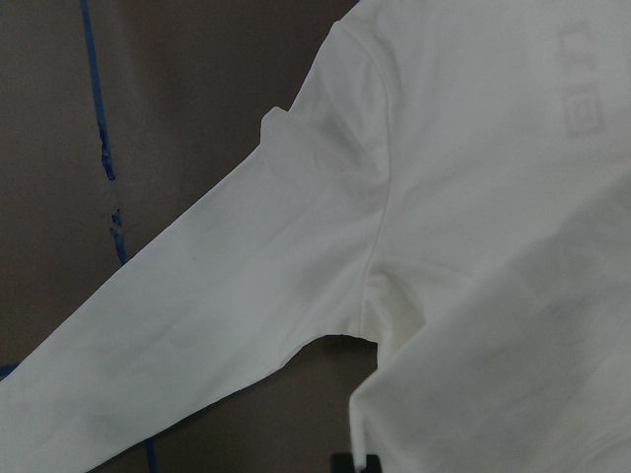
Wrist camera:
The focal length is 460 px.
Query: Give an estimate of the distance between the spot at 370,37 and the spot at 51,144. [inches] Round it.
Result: Approximately 13 inches.
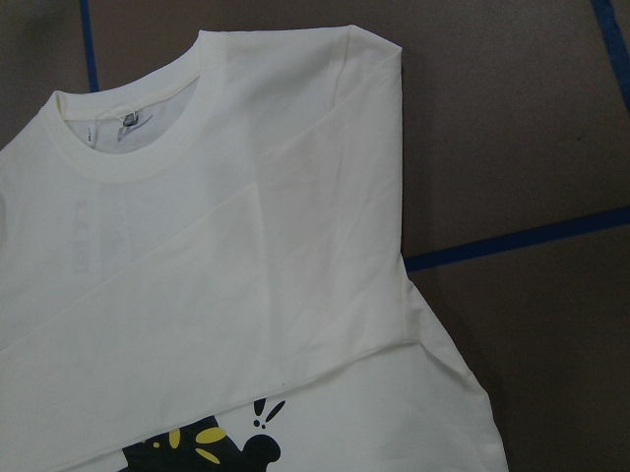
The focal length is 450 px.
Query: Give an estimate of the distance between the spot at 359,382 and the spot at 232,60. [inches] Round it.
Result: Approximately 11 inches.
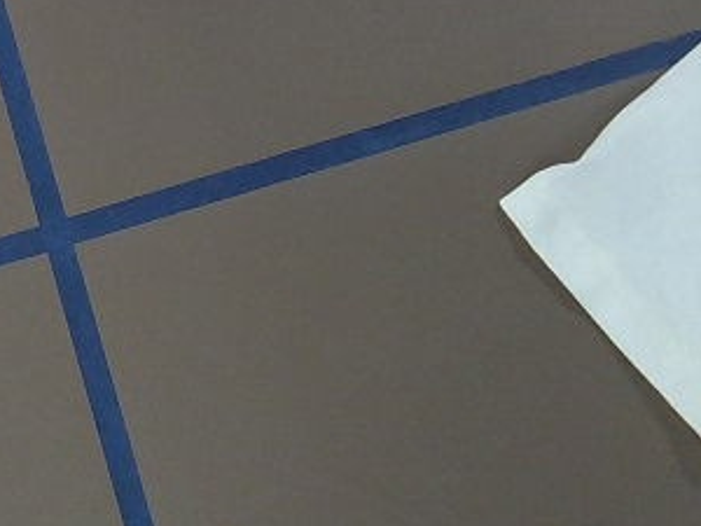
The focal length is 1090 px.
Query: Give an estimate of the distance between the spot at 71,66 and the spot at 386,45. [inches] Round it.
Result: Approximately 5 inches.
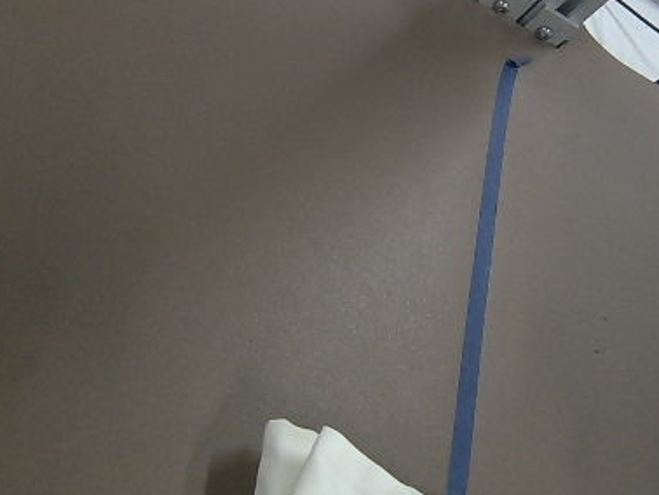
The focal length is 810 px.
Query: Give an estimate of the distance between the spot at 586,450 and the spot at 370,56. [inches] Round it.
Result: Approximately 9 inches.
